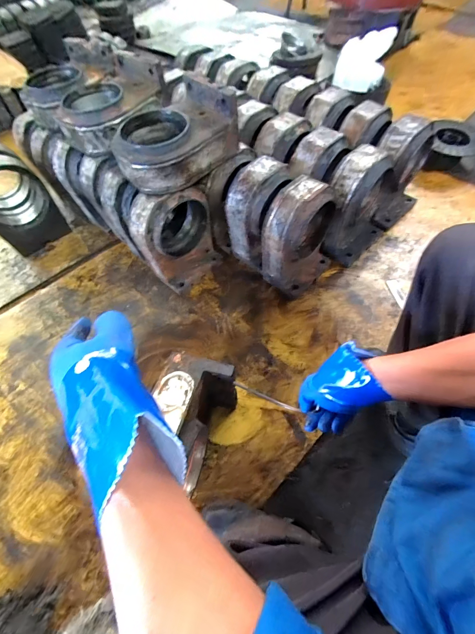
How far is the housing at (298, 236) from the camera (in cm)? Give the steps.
Endpoints: (304, 175), (288, 295)
True size ~ 36.2 cm
Size in pixels = sqrt((304 - 288)**2 + (295 - 175)**2) = 121 px
Focal length ~ 300 px
Distance = focal length * true size / size in pixels = 300 * 36.2 / 121 = 89.8 cm
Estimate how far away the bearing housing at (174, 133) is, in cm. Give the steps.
Endpoints: (126, 179), (235, 94)
True size ~ 36.3 cm
Size in pixels = sqrt((235 - 126)**2 + (179 - 94)**2) = 138 px
Distance = focal length * true size / size in pixels = 300 * 36.3 / 138 = 78.9 cm
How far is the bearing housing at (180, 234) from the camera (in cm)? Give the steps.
Endpoints: (178, 191), (178, 292)
True size ~ 30.8 cm
Size in pixels = 292 - 191 = 101 px
Distance = focal length * true size / size in pixels = 300 * 30.8 / 101 = 91.5 cm
